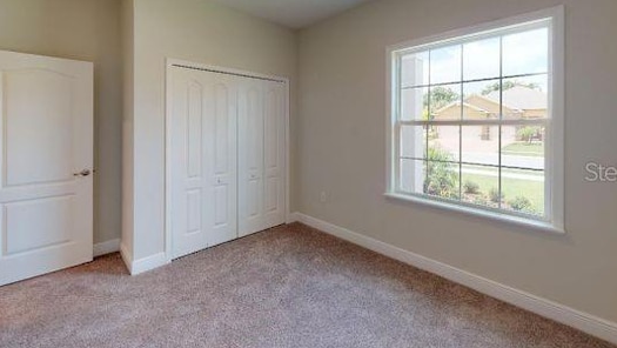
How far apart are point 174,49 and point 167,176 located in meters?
1.19

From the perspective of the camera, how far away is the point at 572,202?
2065 mm

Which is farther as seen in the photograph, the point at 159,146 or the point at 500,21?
the point at 159,146

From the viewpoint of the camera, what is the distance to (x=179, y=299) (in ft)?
8.18

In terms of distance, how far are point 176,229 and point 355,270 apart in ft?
5.81

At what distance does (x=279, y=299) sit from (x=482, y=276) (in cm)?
158

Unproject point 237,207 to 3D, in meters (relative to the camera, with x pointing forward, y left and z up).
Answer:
(3.83, 0.80, -0.38)

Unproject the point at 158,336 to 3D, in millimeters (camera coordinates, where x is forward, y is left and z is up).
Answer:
(2036, 904, -981)

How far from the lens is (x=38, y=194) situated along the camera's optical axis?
2.87 metres

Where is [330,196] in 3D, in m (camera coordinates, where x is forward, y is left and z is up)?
(3.93, -0.27, -0.27)

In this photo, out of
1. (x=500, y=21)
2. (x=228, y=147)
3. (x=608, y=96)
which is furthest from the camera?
(x=228, y=147)

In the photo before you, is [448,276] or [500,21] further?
[448,276]

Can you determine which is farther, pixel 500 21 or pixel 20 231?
pixel 20 231

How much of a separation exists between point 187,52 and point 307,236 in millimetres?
2318

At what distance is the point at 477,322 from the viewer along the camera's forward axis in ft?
7.02

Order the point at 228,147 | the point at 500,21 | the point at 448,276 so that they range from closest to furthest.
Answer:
the point at 500,21 < the point at 448,276 < the point at 228,147

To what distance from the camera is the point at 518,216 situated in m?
2.39

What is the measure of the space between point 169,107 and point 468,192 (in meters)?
2.76

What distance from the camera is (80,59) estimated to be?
3.15 metres

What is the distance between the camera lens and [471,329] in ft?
6.77

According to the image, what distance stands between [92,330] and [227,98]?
7.86ft

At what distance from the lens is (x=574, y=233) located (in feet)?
6.77

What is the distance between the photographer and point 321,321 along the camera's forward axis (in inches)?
86.2
